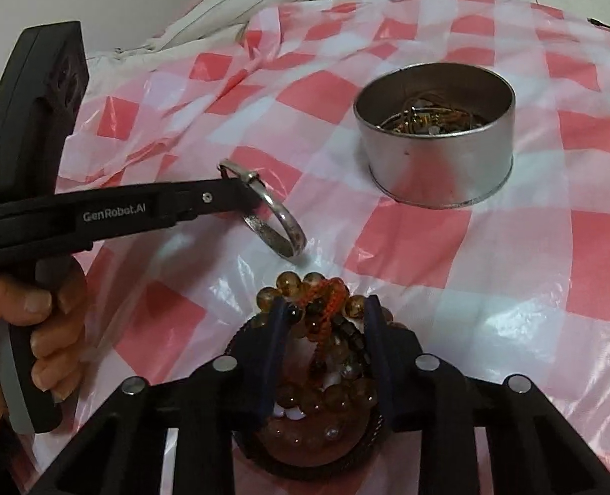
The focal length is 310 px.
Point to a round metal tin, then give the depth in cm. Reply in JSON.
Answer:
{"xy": [434, 166], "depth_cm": 13.9}

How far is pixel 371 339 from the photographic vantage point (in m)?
0.095

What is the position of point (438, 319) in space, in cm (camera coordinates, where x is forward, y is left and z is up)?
(11.6, -5.5, -3.0)

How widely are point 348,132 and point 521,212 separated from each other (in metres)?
0.138

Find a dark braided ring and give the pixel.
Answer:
[305, 461]

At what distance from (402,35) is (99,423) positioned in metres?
0.448

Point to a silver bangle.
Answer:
[282, 221]

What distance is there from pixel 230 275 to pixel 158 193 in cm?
6.6

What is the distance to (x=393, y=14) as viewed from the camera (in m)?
0.336

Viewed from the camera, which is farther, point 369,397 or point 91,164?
point 91,164

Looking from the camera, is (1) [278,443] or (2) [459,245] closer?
(1) [278,443]

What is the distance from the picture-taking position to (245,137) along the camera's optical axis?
0.213 m

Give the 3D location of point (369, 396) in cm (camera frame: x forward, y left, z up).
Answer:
(10.0, -2.2, -5.4)

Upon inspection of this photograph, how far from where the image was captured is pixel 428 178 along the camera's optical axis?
14.7 cm

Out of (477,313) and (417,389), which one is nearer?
(417,389)

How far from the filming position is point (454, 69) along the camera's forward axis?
6.54 inches

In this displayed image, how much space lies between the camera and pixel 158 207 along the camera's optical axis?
4.25 inches

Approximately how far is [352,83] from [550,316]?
0.234m

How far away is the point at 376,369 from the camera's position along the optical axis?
0.084 m

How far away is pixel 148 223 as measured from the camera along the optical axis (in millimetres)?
106
